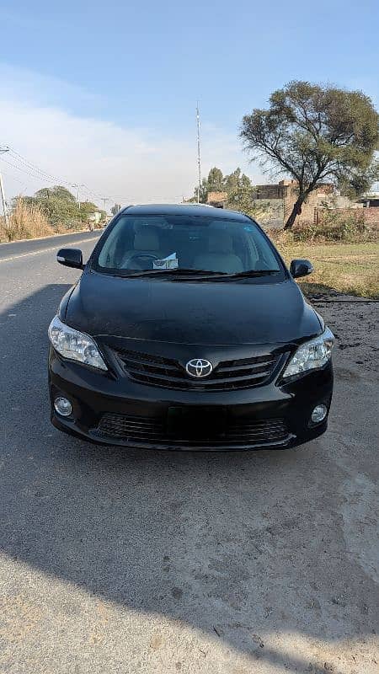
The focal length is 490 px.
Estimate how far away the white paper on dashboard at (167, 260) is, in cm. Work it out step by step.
Edge pixels: (153, 267), (178, 259)
Actual size ≈ 19.9 cm
Size in pixels = √((178 - 153)² + (267 - 259)²) = 26 px
Depth = focal length × actual size / size in pixels = 490 × 19.9 / 26 = 375.0 cm
